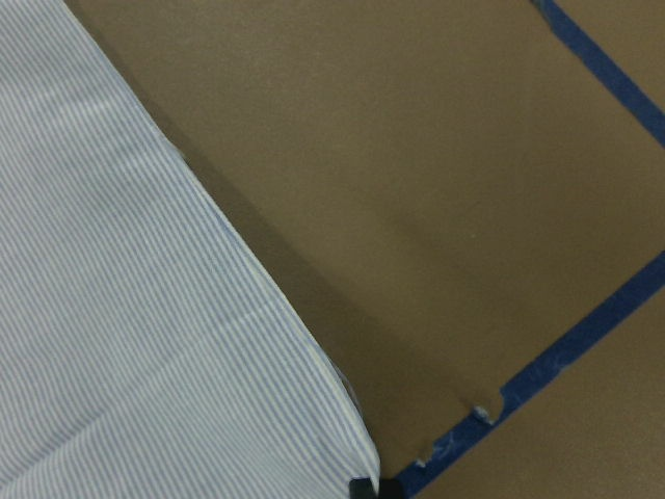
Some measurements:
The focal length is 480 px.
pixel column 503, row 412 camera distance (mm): 184
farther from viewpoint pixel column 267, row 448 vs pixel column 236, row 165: pixel column 236, row 165
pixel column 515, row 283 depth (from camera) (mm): 191
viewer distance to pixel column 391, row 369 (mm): 189
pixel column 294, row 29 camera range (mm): 213
